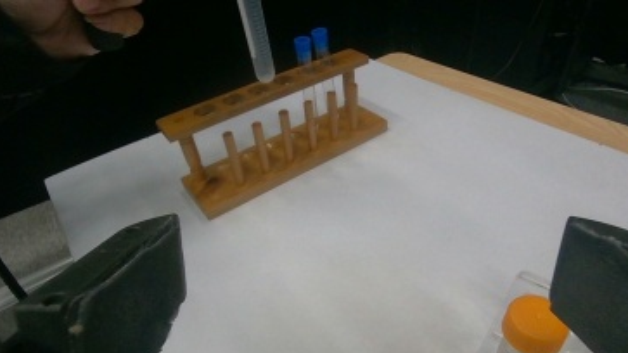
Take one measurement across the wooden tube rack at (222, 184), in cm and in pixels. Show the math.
Actual span ~ 20.2 cm
Opposite edges: (189, 167), (356, 93)
Span in the image = sqrt((356 - 189)**2 + (167 - 93)**2) = 183 px
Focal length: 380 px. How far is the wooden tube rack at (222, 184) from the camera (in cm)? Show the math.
Depth = focal length * actual span / span in the image = 380 * 20.2 / 183 = 41.9 cm
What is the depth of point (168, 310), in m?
0.080
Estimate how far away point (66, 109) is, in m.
1.038
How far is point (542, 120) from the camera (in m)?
0.489
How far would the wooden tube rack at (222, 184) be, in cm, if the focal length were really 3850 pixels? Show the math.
Depth = focal length * actual span / span in the image = 3850 * 20.2 / 183 = 425.0 cm
